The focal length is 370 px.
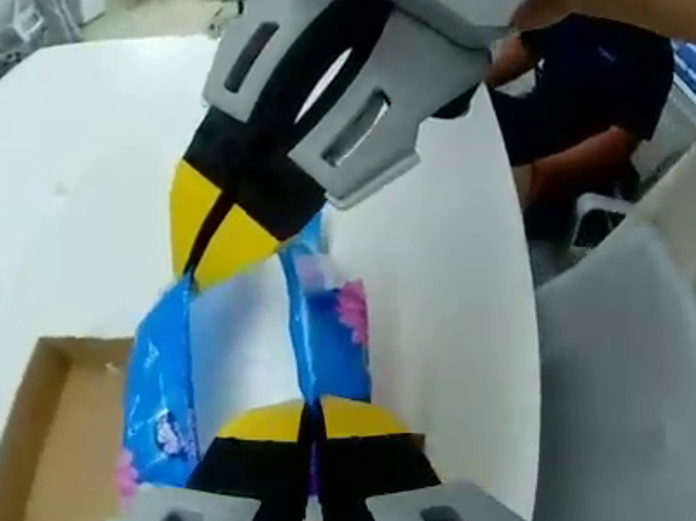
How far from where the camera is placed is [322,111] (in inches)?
4.12

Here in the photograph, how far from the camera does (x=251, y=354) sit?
0.137 m

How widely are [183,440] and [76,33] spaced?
3.781 metres

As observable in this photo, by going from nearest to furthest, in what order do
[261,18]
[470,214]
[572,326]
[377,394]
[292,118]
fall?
[261,18] → [292,118] → [377,394] → [572,326] → [470,214]

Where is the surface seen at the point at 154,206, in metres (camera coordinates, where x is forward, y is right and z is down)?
(0.372, -0.220, -0.060)

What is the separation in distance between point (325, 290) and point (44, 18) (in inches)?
136.13

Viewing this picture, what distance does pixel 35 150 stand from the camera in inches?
15.68

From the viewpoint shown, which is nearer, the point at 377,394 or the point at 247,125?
the point at 247,125

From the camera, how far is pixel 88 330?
11.06 inches

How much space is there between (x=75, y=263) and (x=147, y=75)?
0.417m

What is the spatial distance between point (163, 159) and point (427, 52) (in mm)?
424

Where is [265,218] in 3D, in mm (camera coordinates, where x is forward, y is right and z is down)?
(114, -26, -13)

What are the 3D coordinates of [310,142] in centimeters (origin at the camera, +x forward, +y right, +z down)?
(10.6, -1.1, -3.6)

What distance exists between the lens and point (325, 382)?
0.422 feet

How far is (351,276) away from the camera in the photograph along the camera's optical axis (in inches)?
14.05

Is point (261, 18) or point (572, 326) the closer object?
point (261, 18)

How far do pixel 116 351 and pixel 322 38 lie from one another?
0.214 m

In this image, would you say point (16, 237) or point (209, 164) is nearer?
point (209, 164)

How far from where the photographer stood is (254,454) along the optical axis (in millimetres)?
74

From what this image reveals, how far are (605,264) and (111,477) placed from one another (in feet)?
1.584

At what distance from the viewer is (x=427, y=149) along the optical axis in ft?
1.597

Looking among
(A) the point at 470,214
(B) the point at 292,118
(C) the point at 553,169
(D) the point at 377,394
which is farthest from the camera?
(C) the point at 553,169

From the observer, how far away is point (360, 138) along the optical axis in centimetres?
10.6
